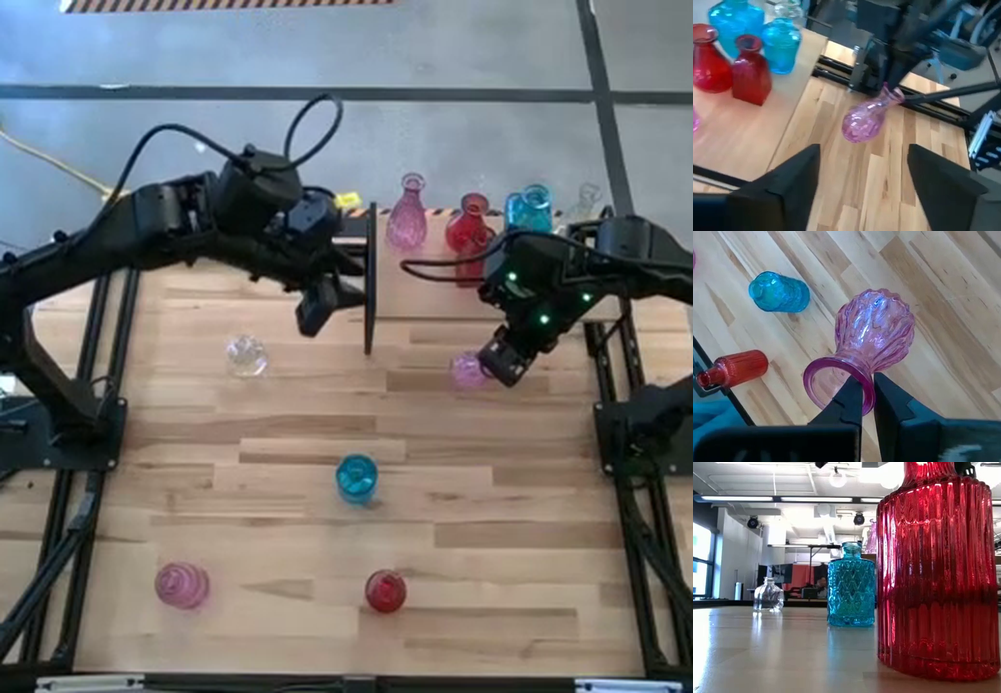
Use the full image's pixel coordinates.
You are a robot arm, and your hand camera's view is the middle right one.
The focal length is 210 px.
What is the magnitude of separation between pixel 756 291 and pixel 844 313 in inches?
8.70

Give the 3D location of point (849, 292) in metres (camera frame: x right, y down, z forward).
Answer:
(0.004, -0.096, 0.371)

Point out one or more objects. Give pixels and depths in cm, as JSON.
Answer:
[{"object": "pink vase", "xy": [875, 330], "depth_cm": 12.9}]

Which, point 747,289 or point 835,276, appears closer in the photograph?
point 835,276

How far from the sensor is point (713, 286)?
46.7cm

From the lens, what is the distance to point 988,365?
320 millimetres

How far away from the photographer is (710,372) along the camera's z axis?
13.59 inches

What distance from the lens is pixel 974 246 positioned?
30.2 cm

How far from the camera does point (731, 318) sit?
464mm

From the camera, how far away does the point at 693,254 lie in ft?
1.534

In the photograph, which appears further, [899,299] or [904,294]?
[904,294]

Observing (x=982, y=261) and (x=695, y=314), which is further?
(x=695, y=314)

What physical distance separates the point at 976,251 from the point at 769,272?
0.312m

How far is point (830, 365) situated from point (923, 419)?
0.051 m

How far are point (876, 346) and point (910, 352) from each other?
246mm

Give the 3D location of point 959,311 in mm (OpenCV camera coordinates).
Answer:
(174, -55, 321)

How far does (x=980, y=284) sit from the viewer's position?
1.007 ft

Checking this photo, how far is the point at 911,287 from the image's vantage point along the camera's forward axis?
0.338 meters
